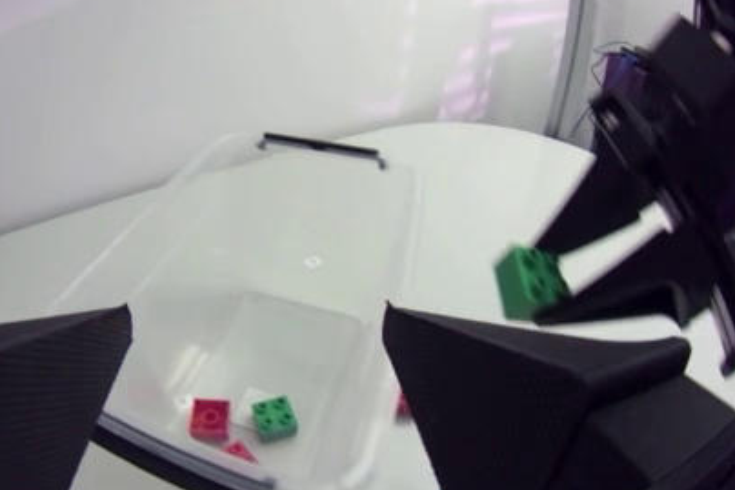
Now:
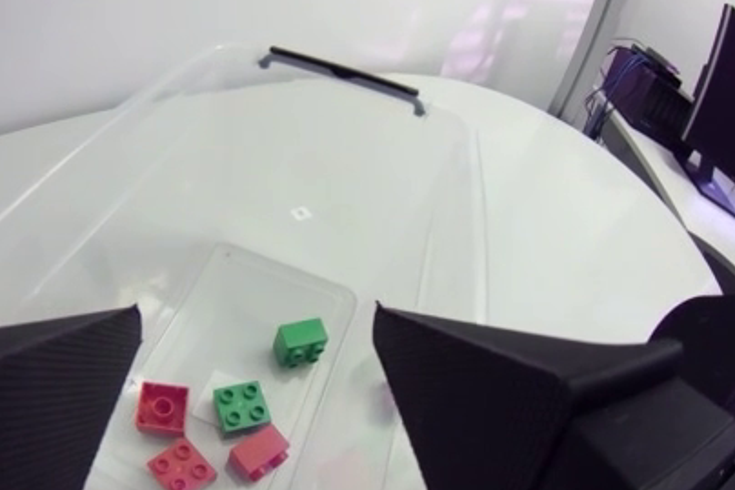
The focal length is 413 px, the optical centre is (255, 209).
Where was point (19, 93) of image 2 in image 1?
[65, 182]
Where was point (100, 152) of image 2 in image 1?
[150, 226]
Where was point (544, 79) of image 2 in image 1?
[540, 102]
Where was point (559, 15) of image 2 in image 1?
[544, 37]
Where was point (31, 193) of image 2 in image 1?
[107, 256]
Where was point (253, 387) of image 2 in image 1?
[282, 399]
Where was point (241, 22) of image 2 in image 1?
[248, 103]
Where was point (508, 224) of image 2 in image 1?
[502, 246]
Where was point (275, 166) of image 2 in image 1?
[283, 225]
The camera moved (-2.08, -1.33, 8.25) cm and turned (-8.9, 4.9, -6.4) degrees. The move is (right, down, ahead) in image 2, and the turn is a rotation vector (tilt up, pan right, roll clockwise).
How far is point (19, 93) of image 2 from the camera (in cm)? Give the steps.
Match in image 1: (65, 182)
Lens distortion: too large to triangulate
Depth by eye ≈ 45.7 cm
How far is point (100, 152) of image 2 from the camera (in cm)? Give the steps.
Match in image 1: (150, 226)
Lens distortion: too large to triangulate
Depth by eye ≈ 18.8 cm
